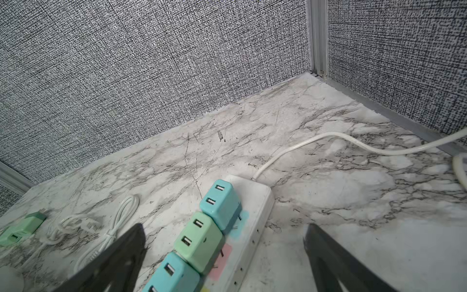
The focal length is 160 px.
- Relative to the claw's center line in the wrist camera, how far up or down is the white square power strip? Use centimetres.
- 10.4 centimetres down
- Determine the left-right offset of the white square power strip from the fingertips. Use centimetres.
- 0.2 centimetres left
